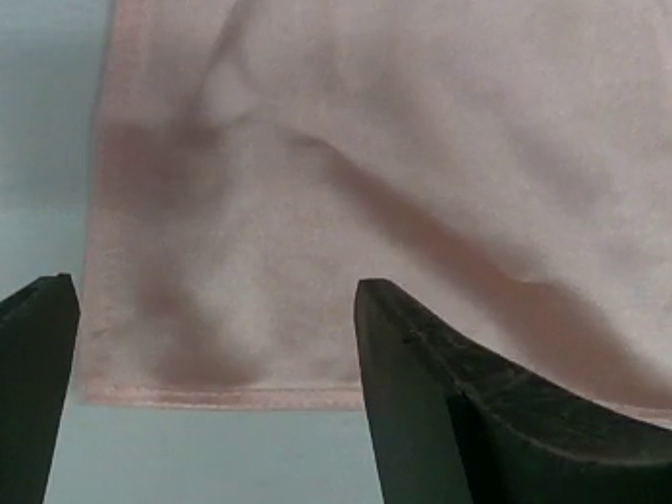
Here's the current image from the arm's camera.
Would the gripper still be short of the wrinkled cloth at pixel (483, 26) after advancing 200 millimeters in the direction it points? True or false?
False

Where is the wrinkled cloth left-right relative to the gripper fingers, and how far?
66 millimeters right

